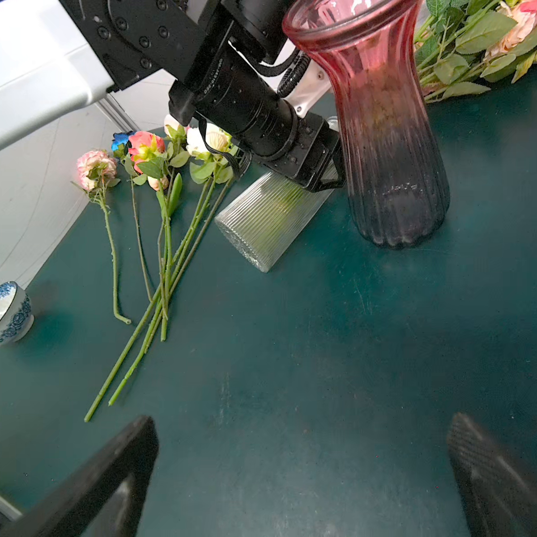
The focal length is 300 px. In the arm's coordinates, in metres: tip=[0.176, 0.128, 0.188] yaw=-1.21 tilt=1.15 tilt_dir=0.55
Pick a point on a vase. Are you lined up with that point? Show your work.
Vase: at (355, 36)
Where the gripper would land if lowered straight down: (392, 480)
Gap right in the image ≈ 0.047 m (measured in the arm's xy plane; from this camera angle, the point appears left of the landing spot)
Gap up in the image ≈ 0.195 m
Image right, in the arm's axes = (cos(yaw), sin(yaw)) = (cos(-1.21), sin(-1.21)) = (0.353, -0.936)
Image up, in the arm's axes = (-sin(yaw), cos(yaw)) = (0.936, 0.353)
Move = gap right · image right + gap up · image up = 0.047 · (0.353, -0.936) + 0.195 · (0.936, 0.353) = (0.199, 0.025) m
Goal = tip + move = (0.176, 0.128) + (0.199, 0.025) = (0.375, 0.153) m
Distance to move = √(0.199² + 0.025²) = 0.201 m
Lined up (within 0.02 m)? 0.201 ≥ 0.02, so no
